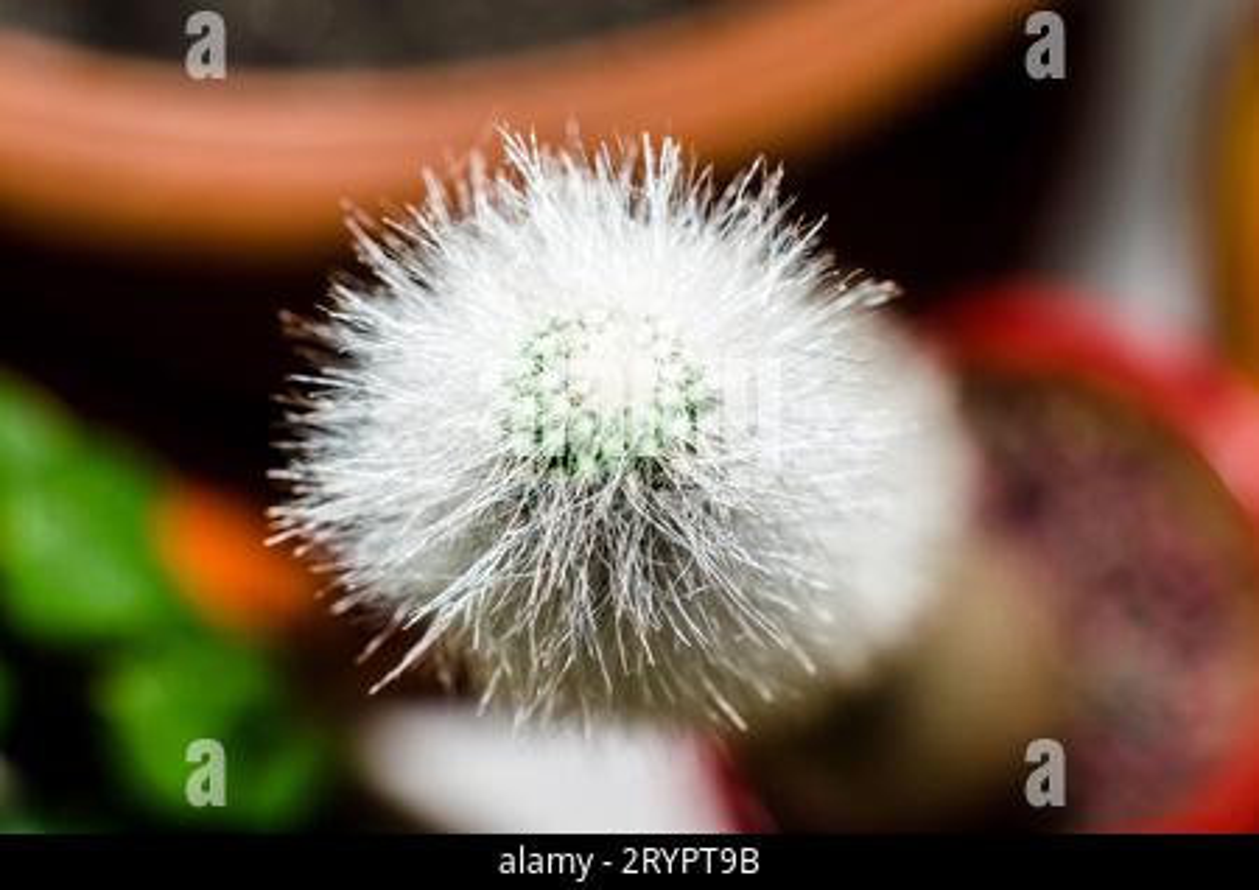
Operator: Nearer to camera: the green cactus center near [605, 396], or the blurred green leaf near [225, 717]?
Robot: green cactus center
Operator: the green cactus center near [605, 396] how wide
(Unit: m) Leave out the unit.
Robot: 0.017
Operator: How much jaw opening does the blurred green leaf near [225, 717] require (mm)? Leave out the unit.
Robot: 33
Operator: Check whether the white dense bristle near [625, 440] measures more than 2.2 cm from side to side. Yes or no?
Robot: yes
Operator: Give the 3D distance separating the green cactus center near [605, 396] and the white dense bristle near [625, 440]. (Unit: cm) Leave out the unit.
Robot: 0.5
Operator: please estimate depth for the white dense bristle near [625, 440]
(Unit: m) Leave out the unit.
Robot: 0.232
